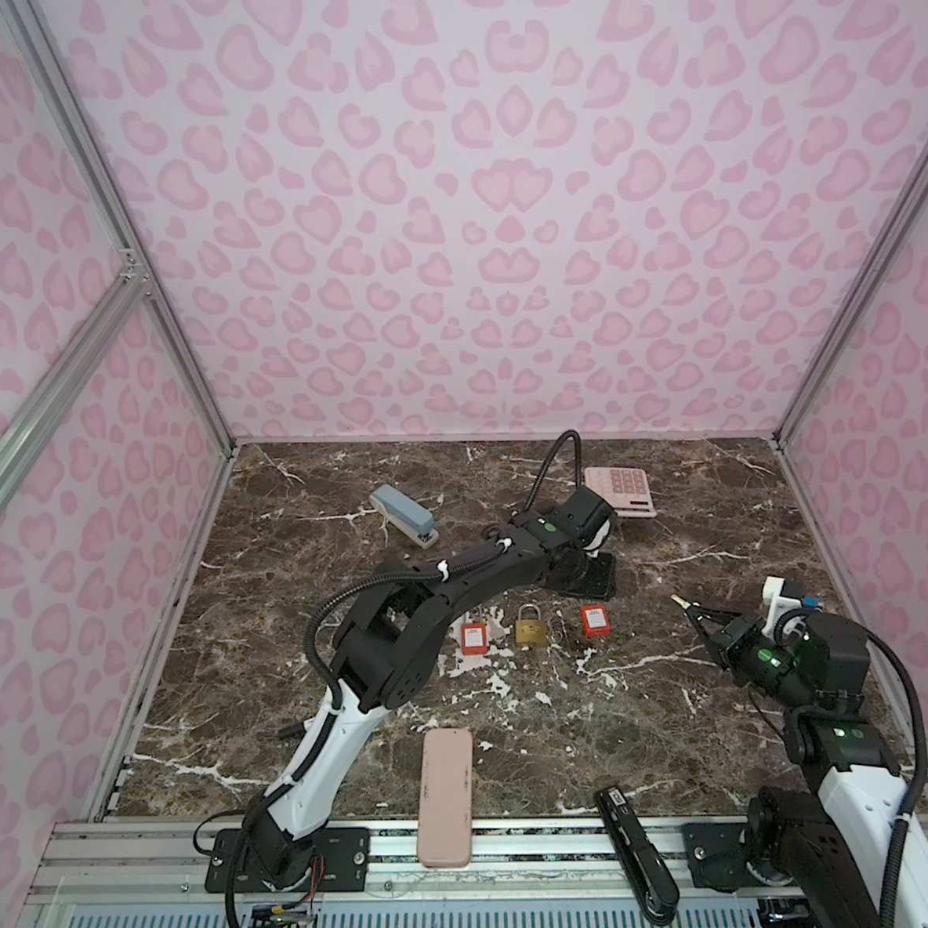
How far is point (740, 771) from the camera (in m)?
0.819
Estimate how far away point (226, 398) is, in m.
1.189
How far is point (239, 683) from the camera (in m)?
0.906
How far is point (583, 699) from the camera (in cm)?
88.2
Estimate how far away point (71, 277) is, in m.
0.818
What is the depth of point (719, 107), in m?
0.814
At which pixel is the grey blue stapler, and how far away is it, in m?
(411, 519), 1.033 m
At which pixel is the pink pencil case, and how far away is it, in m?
(446, 761), 0.804 m
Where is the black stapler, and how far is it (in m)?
(648, 873), 0.692 m
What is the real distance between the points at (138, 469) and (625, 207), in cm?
89.9
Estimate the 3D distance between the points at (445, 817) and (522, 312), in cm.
80.4
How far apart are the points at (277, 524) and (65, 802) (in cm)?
50.5
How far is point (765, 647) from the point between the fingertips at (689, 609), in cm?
12.0
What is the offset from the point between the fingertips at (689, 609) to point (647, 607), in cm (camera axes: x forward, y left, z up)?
17.2, 0.8, -3.1
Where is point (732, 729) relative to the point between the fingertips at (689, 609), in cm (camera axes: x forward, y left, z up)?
4.5, -7.9, -18.4
